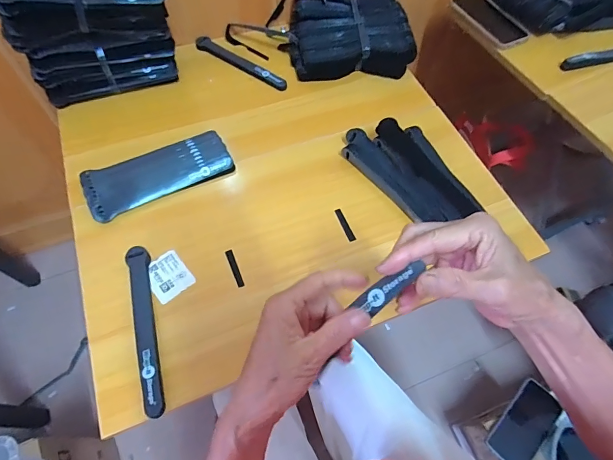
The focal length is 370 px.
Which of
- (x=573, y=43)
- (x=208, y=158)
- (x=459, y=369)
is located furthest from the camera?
(x=459, y=369)

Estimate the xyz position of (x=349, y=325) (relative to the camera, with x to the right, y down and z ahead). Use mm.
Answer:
(30, 65, 256)

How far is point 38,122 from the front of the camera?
800 mm

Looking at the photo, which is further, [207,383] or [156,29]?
[156,29]

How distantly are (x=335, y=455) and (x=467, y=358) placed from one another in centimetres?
51.9

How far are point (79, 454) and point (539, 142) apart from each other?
121.7 centimetres

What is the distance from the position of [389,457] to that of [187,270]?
13.56 inches

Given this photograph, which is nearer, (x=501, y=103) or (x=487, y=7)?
(x=487, y=7)

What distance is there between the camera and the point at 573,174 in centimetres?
99.1

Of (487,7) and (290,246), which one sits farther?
(487,7)

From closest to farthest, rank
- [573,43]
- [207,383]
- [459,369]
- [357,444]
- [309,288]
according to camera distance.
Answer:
[309,288], [207,383], [357,444], [573,43], [459,369]

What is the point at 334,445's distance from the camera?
523 mm

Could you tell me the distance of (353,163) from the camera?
56.5cm

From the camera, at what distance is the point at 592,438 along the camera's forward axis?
0.977ft

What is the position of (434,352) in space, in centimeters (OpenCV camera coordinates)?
(32.3, 30.7, 93.9)

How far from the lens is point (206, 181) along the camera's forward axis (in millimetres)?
554

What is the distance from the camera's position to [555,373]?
0.29 meters

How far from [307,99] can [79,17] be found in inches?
14.07

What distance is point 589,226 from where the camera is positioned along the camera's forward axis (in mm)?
1061

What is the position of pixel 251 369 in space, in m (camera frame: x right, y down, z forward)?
(-0.038, 0.097, 0.260)

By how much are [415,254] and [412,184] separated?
291 mm

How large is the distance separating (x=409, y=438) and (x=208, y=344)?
0.28 metres

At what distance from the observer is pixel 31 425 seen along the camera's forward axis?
0.80m
